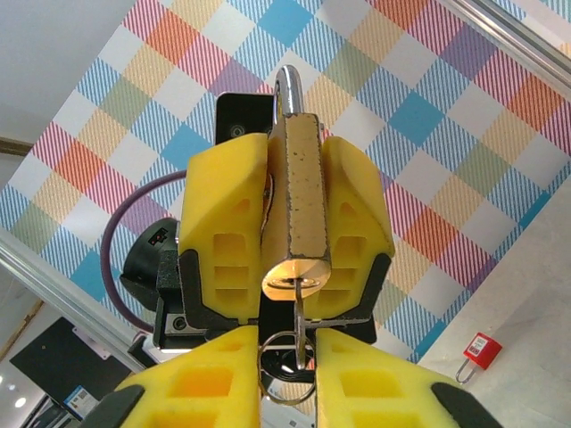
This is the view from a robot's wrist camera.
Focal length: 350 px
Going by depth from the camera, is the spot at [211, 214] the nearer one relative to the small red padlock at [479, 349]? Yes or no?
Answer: Yes
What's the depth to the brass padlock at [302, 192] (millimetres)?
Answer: 80 mm
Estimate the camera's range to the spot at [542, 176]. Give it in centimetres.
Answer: 73.2 cm
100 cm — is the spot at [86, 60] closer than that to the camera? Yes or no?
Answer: No
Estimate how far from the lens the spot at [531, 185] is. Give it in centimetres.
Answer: 73.3 cm
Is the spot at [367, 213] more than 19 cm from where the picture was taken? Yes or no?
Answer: No
